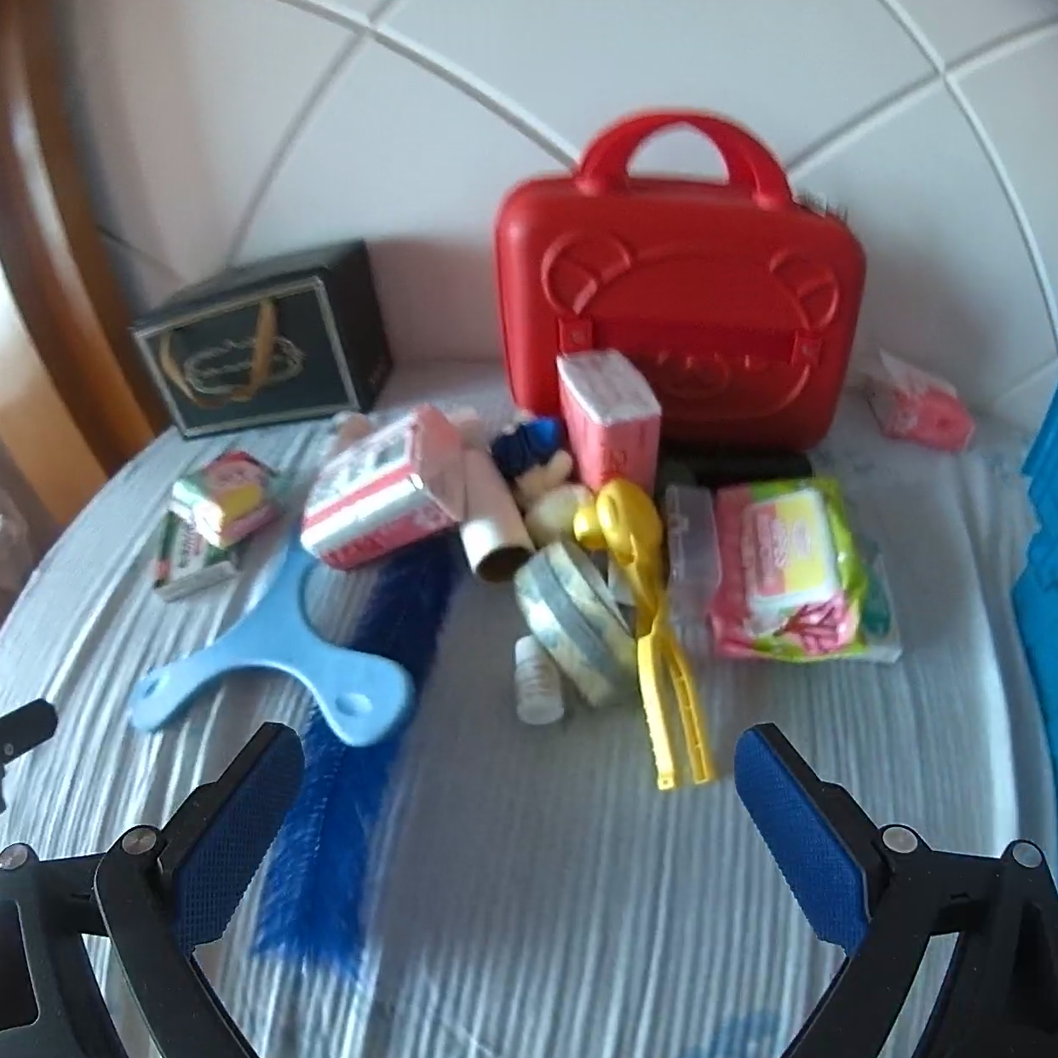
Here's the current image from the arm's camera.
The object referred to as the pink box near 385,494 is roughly 0.135 metres long.
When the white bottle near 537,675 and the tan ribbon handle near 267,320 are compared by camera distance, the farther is the tan ribbon handle.
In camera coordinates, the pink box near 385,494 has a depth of 0.337 metres.
